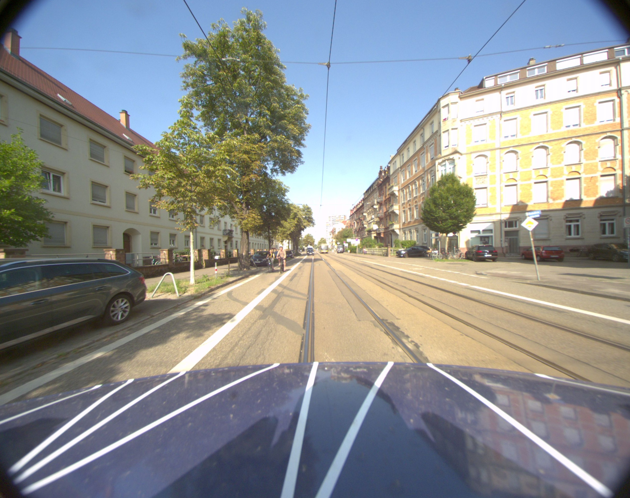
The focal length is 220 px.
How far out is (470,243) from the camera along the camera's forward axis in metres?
26.9

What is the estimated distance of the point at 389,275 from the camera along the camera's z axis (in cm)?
1275

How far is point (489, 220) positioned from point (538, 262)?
24.5 feet

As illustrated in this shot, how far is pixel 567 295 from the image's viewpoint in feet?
23.8

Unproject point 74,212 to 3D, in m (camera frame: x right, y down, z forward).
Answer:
(-15.30, -2.44, 13.97)

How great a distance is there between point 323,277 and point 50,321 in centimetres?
1000

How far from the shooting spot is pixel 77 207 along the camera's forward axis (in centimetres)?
1415

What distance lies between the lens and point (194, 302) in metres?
7.33

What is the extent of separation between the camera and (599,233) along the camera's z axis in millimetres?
22800

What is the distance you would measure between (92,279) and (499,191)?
112 ft

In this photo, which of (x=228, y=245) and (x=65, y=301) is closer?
(x=65, y=301)

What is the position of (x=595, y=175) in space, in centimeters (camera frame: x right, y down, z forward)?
(2878, -781, 2279)

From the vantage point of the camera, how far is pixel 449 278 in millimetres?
11289

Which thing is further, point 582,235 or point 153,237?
point 582,235

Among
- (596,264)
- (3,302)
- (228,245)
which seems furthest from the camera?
(228,245)

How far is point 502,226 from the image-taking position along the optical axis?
25.6 meters

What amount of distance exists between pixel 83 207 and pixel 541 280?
85.7 ft

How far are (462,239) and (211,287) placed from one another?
2887 cm

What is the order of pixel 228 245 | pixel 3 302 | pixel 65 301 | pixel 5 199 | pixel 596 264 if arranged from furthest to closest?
1. pixel 228 245
2. pixel 596 264
3. pixel 5 199
4. pixel 65 301
5. pixel 3 302

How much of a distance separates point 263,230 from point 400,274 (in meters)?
17.5

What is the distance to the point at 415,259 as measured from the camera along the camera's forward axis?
87.2ft

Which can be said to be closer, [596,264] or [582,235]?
[596,264]

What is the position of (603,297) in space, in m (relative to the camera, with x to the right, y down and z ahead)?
(8.62, 1.37, 6.65)
